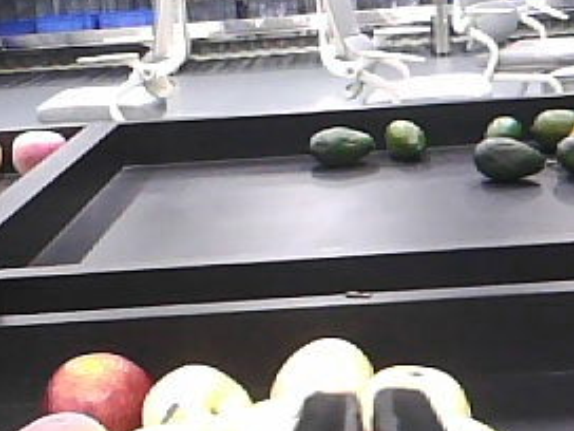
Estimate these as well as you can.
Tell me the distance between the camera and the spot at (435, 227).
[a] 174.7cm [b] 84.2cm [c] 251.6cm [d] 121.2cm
d

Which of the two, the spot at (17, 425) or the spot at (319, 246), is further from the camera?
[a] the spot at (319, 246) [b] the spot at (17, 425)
a

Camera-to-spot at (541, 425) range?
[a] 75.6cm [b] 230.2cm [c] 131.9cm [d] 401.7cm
a

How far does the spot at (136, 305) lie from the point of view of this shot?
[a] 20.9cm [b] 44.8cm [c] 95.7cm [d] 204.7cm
c

